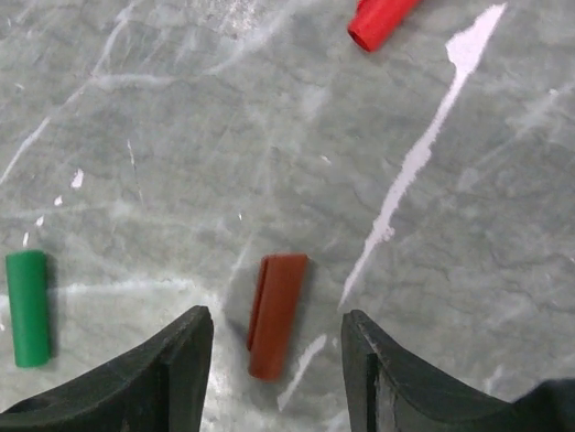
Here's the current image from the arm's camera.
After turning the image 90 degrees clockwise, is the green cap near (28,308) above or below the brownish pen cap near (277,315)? Above
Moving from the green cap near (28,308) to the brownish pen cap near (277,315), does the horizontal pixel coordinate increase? Yes
